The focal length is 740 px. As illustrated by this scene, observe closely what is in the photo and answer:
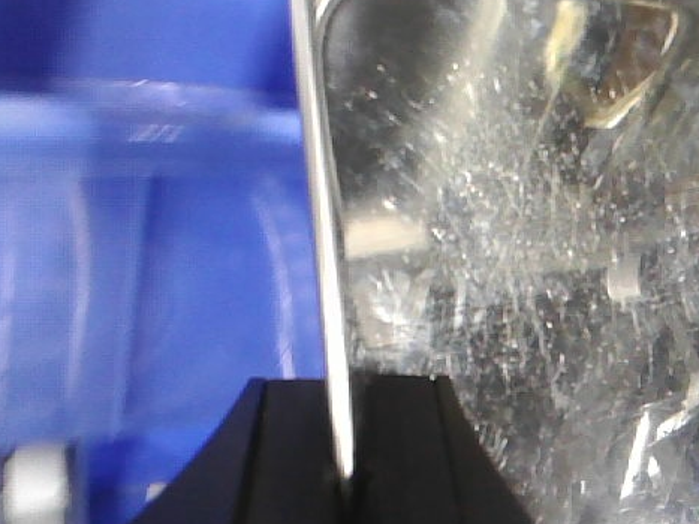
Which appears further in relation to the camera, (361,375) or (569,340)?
(569,340)

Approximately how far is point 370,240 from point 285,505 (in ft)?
0.243

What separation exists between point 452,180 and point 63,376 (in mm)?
191

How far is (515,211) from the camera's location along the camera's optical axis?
16.0cm

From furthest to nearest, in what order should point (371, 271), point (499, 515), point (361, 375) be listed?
point (371, 271), point (361, 375), point (499, 515)

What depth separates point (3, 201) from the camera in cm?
21.5

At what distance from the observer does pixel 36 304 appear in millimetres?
257

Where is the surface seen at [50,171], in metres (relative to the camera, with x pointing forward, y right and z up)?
(0.205, -0.083, 0.025)

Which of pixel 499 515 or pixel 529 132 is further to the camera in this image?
pixel 529 132

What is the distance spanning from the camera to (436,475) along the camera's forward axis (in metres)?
0.085

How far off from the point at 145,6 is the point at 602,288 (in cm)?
36.5

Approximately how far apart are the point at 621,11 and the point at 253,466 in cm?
14.0

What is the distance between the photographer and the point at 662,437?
16.3 centimetres

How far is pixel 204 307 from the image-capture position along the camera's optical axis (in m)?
0.302

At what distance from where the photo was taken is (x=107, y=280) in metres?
0.262

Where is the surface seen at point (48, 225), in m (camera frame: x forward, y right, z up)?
(0.230, -0.094, 0.011)

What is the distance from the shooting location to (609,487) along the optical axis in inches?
6.18

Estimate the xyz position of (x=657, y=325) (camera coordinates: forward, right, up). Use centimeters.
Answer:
(16.8, 6.8, -1.4)

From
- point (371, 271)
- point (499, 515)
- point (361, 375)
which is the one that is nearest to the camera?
point (499, 515)

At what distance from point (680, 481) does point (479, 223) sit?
0.225 ft

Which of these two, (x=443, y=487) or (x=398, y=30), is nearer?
(x=443, y=487)

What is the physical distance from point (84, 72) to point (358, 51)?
34.0cm

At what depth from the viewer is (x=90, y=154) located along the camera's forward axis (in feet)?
0.668
